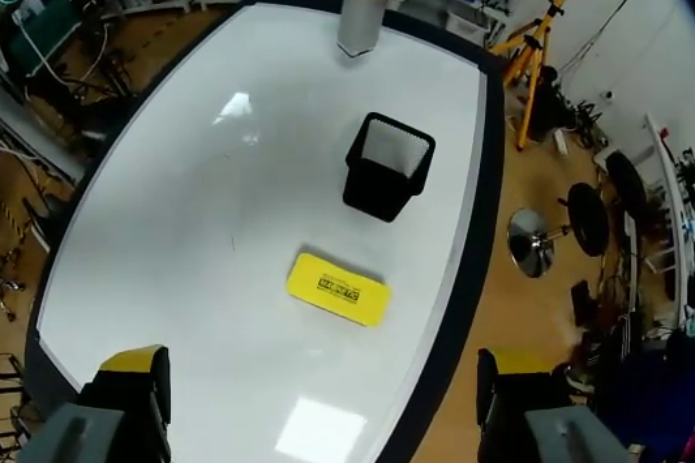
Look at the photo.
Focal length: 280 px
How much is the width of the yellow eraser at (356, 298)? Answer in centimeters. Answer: 4.6
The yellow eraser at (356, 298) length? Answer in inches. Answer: 4.3
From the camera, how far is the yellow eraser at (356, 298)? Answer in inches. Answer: 11.3
